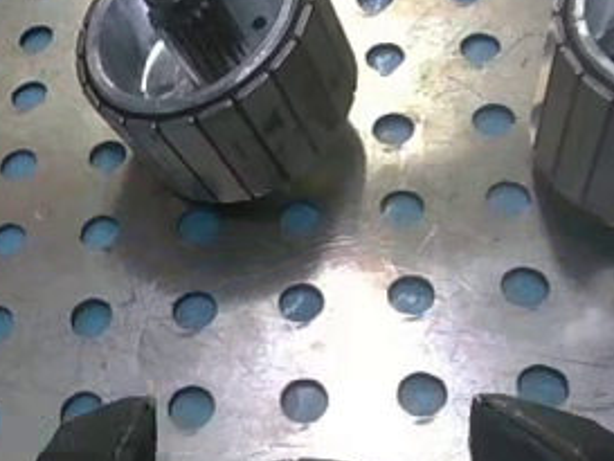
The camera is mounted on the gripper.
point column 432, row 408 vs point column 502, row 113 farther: point column 502, row 113
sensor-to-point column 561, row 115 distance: 12.6 cm
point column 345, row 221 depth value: 14.4 cm
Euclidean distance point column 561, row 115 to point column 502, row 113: 2.8 cm
